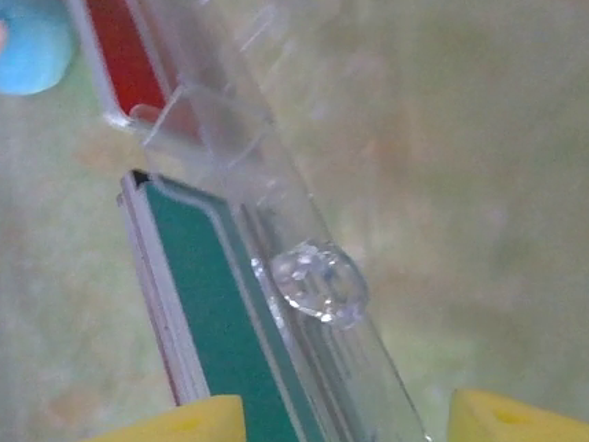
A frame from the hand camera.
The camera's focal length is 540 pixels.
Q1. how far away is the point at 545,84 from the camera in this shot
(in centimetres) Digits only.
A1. 15.4

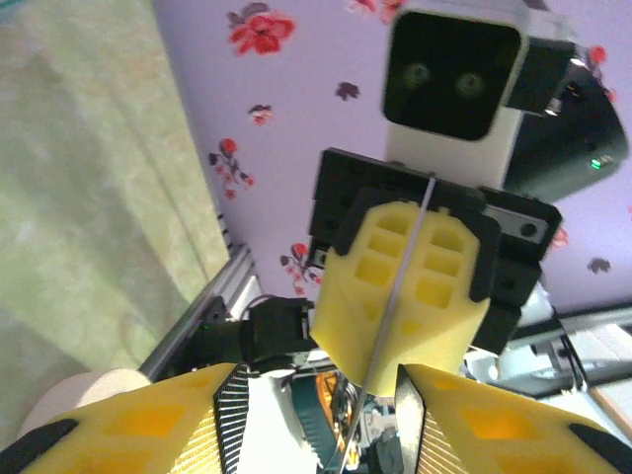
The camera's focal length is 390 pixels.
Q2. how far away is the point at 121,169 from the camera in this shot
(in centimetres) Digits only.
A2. 41.8

